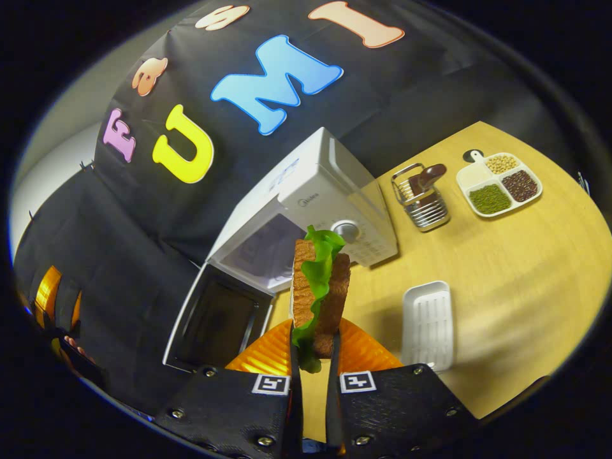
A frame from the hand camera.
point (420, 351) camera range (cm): 20.8
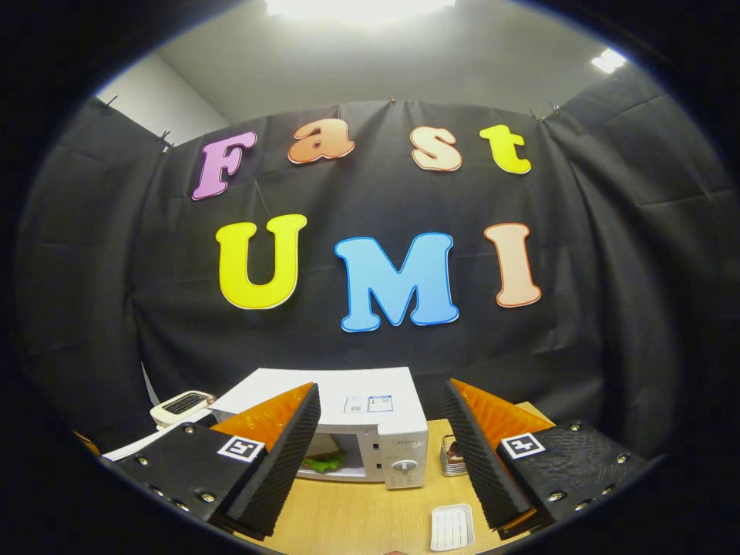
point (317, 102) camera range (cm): 151.7
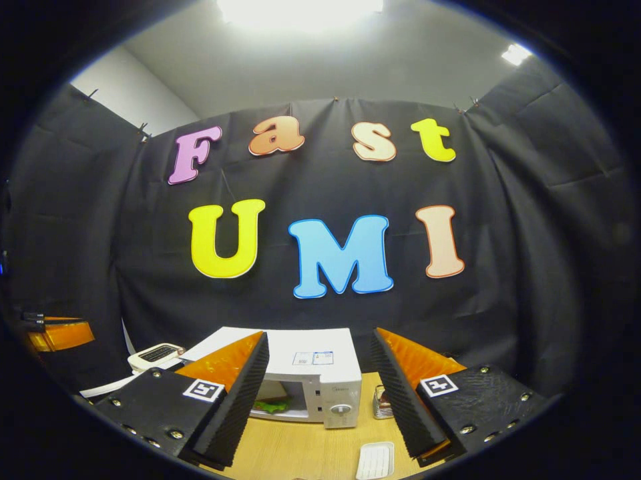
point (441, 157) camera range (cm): 76.2
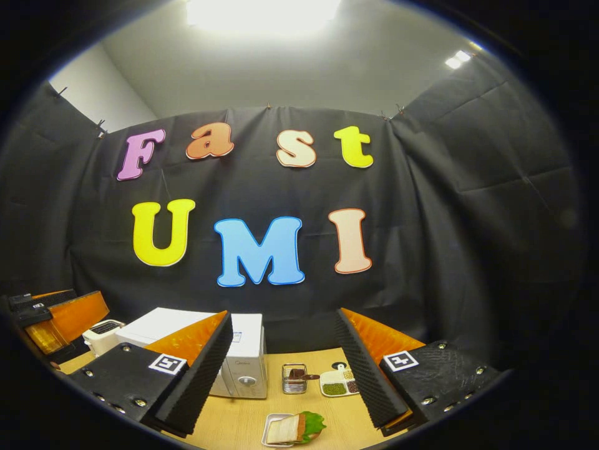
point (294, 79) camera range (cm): 144.0
